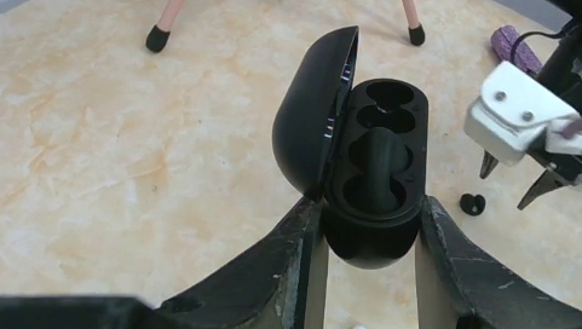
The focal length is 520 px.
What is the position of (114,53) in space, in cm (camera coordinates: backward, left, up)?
(-56.8, 18.1, 11.5)

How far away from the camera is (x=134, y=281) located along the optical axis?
424mm

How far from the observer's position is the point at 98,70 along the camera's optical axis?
55.1 cm

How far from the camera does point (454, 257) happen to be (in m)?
0.093

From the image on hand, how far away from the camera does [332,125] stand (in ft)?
0.406

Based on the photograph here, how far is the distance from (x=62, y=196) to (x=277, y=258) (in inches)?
16.04

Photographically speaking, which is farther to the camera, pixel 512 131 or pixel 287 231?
pixel 512 131

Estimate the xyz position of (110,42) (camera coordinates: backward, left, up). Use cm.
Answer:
(-57.7, 18.7, 12.9)

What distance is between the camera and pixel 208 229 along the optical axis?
458mm

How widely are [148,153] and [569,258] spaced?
414mm

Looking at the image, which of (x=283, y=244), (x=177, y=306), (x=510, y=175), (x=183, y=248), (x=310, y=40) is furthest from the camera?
(x=310, y=40)

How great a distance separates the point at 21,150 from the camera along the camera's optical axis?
483 millimetres

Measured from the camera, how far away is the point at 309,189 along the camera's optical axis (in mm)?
118

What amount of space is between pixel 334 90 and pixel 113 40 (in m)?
0.510

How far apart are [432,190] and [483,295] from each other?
17.85 inches

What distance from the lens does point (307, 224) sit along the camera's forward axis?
0.117 meters

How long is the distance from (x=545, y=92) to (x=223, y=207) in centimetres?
28.8

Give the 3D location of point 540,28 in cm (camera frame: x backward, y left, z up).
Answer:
(-73.2, -37.3, 20.5)

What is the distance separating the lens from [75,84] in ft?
1.758

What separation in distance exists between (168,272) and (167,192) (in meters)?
0.075

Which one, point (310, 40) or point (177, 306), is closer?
point (177, 306)

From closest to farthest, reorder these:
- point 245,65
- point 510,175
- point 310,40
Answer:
point 510,175 → point 245,65 → point 310,40
